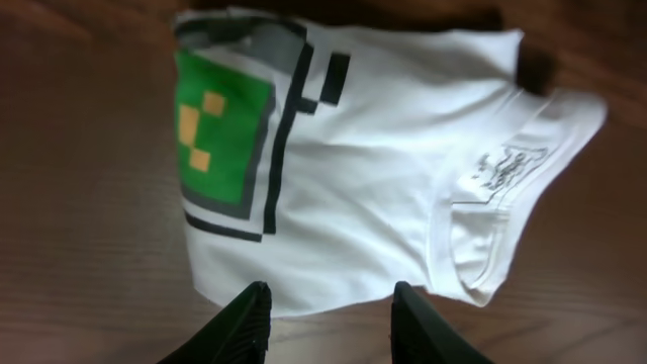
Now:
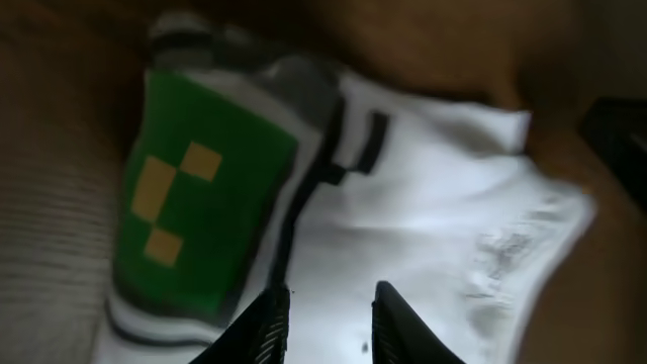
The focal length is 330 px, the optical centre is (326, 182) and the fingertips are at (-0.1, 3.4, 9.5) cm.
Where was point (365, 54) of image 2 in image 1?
[376, 1]
